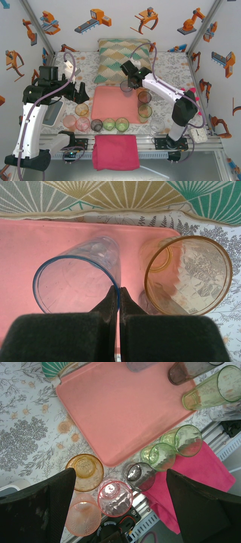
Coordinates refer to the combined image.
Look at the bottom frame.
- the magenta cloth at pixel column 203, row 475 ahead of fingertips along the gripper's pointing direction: 16 cm
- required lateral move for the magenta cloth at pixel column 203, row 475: right
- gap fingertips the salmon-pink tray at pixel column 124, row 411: 30 cm
